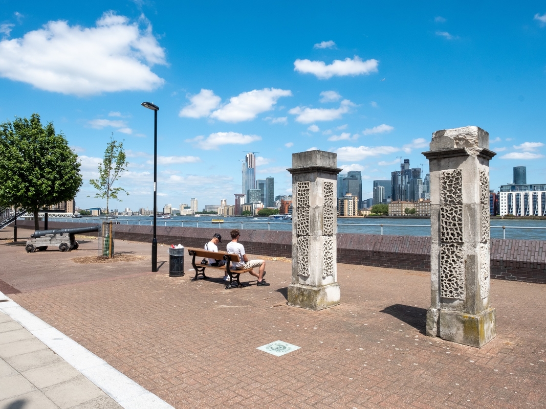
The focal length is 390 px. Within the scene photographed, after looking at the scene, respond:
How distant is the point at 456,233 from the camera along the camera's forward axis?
5201mm

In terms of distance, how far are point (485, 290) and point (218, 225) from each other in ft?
57.9

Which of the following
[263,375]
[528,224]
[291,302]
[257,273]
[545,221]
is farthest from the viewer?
[545,221]

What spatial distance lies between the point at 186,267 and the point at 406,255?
22.6 ft

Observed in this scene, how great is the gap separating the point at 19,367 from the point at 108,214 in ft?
41.6

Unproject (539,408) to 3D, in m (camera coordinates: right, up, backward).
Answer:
(2.34, -1.79, -3.35)

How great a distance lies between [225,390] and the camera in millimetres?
3822

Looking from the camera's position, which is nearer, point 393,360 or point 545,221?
point 393,360

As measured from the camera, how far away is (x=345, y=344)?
200 inches

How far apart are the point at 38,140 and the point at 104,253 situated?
30.4ft

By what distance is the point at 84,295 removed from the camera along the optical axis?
27.6ft

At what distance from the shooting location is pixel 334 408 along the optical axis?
11.3ft

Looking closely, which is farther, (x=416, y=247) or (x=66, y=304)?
(x=416, y=247)

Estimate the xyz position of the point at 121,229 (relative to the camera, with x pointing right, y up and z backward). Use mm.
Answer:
(-10079, -1657, -26220)

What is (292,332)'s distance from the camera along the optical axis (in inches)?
223

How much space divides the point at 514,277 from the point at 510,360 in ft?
18.0

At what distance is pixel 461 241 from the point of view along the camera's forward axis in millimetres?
5164

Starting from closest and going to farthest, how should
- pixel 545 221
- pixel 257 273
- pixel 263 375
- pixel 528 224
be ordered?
1. pixel 263 375
2. pixel 257 273
3. pixel 528 224
4. pixel 545 221

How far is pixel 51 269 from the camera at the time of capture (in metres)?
12.5

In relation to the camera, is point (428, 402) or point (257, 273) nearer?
point (428, 402)

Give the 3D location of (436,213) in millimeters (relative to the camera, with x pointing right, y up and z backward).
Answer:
(2293, -135, -5406)

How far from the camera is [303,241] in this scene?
7.25 meters

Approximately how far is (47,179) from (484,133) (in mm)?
20771
